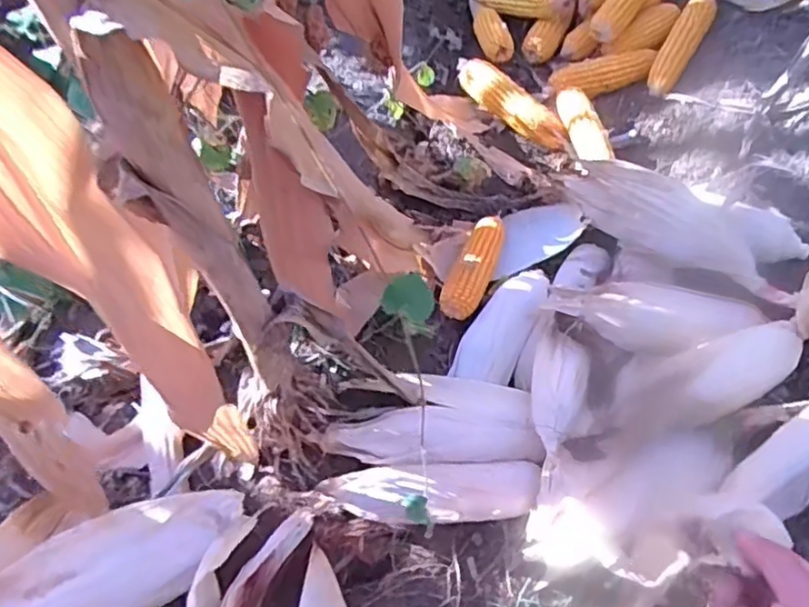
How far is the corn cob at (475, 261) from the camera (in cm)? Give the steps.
Endpoints: (500, 217), (448, 317)
True span ≈ 13.3 cm
Span in pixels = sqrt((500 - 448)^2 + (317 - 217)^2) = 113 px
Focal length ≈ 660 px
Depth = focal length * true span / span in pixels = 660 * 13.3 / 113 = 77.7 cm
